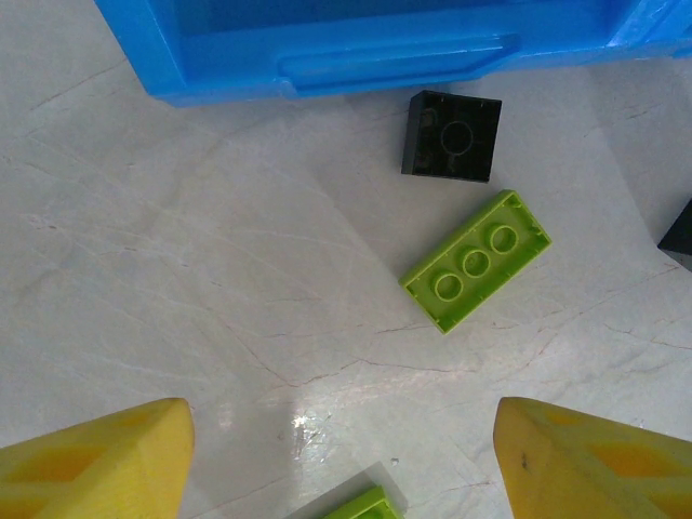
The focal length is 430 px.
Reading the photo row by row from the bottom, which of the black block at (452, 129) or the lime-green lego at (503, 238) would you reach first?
The lime-green lego
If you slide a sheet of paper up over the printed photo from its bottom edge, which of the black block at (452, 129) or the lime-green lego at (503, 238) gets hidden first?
The lime-green lego
